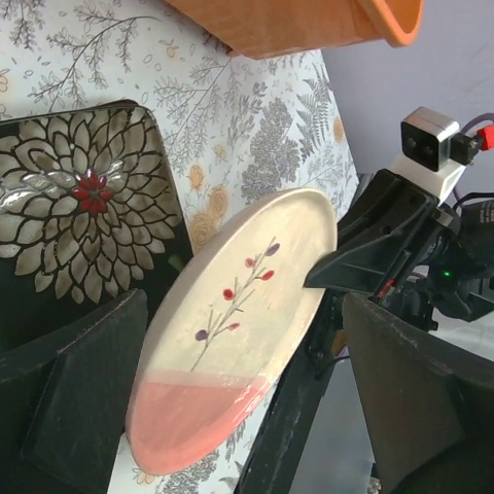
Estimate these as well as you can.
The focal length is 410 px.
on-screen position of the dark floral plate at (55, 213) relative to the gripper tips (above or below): above
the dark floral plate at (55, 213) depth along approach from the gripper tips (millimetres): 88
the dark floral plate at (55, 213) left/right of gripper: left
